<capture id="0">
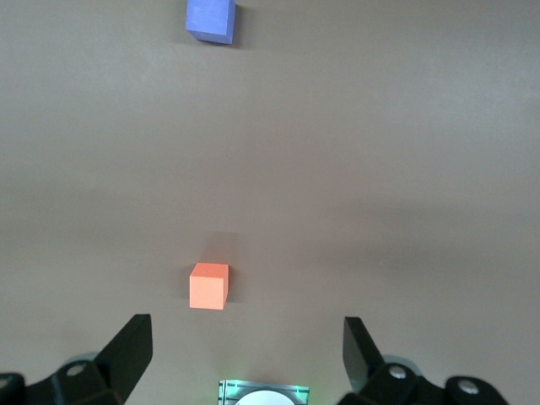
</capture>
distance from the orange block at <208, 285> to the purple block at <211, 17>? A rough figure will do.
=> It comes to 17 inches.
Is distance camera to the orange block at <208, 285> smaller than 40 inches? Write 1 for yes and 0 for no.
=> 1
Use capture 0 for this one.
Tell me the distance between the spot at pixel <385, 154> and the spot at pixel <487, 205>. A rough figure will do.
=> Estimated: 9 inches.
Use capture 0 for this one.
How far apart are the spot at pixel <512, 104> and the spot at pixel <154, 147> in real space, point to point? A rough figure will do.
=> Straight line: 24 inches.
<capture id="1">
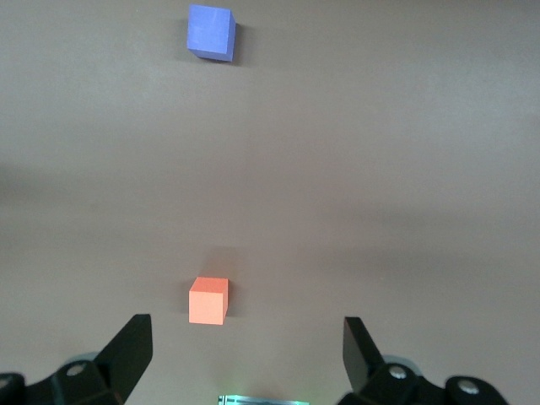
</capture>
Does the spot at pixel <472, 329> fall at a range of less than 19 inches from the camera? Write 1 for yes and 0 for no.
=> 0
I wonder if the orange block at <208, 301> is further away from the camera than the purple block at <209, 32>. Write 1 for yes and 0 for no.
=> 1
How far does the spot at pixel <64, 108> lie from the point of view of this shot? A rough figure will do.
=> Depth: 22 inches.
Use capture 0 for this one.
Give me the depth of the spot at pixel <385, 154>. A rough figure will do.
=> It's 23 inches away.
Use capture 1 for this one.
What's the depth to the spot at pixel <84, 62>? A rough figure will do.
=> The depth is 21 inches.
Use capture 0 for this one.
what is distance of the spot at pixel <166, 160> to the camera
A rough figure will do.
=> Around 23 inches.
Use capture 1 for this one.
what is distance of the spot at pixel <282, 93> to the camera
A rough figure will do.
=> Approximately 22 inches.
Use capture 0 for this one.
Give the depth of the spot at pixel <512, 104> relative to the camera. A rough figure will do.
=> Looks like 22 inches.
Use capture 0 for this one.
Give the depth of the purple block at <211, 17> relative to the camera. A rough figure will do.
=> Around 18 inches.
